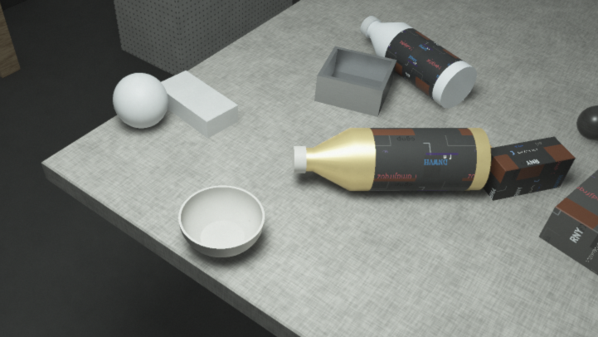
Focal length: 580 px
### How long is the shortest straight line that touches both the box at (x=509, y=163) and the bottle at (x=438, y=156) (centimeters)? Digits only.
0.9

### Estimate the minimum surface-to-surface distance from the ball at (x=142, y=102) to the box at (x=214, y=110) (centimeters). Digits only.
0.6

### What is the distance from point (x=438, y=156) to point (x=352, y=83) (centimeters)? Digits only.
17.7

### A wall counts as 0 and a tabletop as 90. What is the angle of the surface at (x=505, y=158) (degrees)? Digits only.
90

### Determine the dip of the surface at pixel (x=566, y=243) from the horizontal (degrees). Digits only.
90

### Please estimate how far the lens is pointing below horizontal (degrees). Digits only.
42

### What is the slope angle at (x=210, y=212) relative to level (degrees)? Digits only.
48

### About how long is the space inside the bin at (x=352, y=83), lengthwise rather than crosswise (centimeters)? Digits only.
7.6

